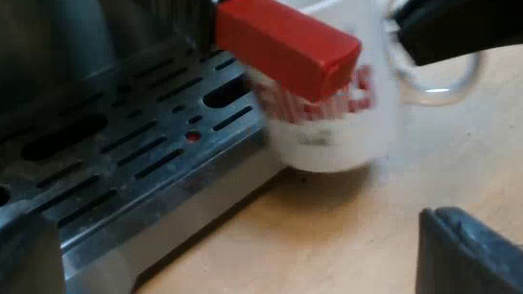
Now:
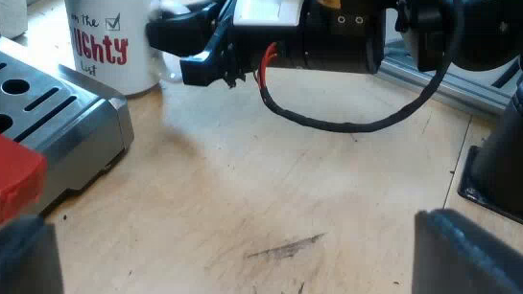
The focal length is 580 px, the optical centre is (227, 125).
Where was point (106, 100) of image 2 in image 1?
hidden
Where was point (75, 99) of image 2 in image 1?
hidden
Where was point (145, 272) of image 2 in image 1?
[389, 245]
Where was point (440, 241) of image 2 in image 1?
on the gripper
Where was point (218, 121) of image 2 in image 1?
[468, 107]
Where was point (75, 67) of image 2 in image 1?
hidden
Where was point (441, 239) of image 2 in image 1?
on the gripper
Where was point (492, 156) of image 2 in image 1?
out of view
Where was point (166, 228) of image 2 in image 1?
[411, 206]
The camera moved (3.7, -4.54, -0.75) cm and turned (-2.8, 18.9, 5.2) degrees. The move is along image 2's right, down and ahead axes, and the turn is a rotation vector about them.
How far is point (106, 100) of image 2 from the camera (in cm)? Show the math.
In image 1: hidden, so can't triangulate
Depth by eye ~ 43.1 cm
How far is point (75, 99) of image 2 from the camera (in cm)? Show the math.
In image 1: hidden, so can't triangulate
Depth by eye ~ 42.6 cm
